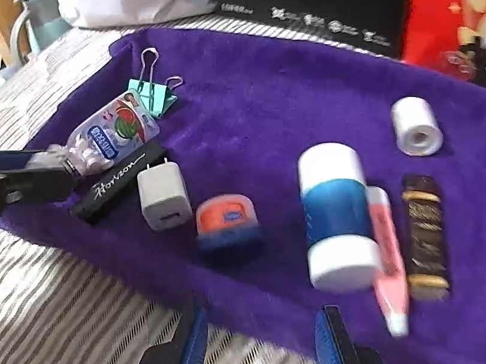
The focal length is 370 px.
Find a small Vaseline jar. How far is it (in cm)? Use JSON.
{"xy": [228, 222], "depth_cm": 19.5}
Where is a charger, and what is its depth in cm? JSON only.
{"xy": [163, 192], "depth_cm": 20.3}
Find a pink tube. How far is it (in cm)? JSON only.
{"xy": [389, 264], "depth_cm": 18.3}
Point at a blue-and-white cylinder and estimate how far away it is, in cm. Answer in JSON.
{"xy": [338, 216], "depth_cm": 17.4}
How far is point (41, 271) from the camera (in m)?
0.214
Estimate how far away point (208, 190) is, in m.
0.232
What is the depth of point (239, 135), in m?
0.258
